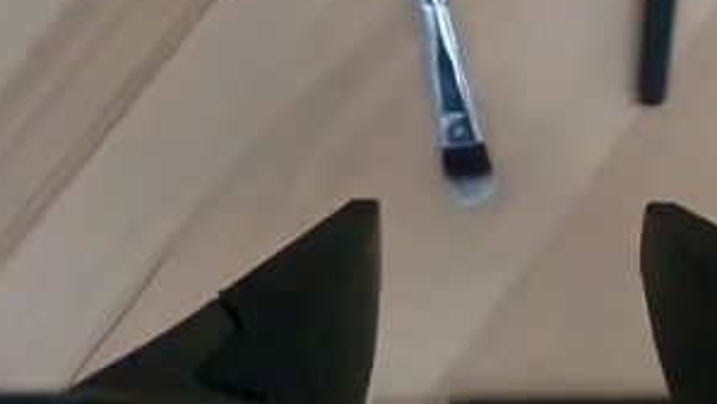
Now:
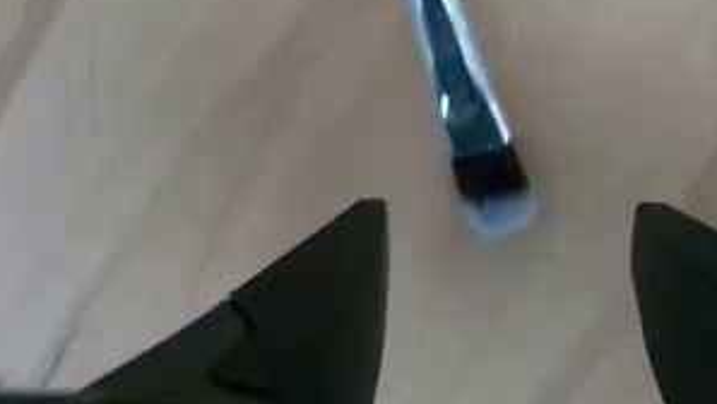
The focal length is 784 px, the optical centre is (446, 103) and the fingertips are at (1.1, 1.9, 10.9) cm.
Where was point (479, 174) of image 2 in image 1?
[458, 163]
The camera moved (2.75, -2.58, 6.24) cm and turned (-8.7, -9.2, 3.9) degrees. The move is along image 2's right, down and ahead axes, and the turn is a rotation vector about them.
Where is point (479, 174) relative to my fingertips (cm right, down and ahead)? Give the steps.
Same point in image 1: (458, 163)
Lens distortion: small
Without the rotation = (458, 163) rotated by (8.7, 9.2, -3.9) degrees = (586, 38)
Disparity in y = 38 - 174 = -136 px
Pixels from centre = 38 - 103 = -65 px
Depth = (focal length · move down - pixels from centre · move ahead) / disparity = (784 · (-2.58) - (-65) · 6.24) / (-136) = (-2022.72 - (-405.6)) / (-136) = -1617.12 / (-136) = 11.9 cm
Right of the camera = (x - centre x) · depth / focal length = (479 - 446) · 11.9 / 784 = 0.5 cm
Down from the camera = (y - centre y) · depth / focal length = (174 - 103) · 11.9 / 784 = 1.1 cm
Offset = (right, down, depth) - fingertips = (0.5, 1.1, 11.9) - (1.1, 1.9, 10.9) = (-0.6, -0.8, 1.0) cm
Is that point where the fingertips would close? maybe
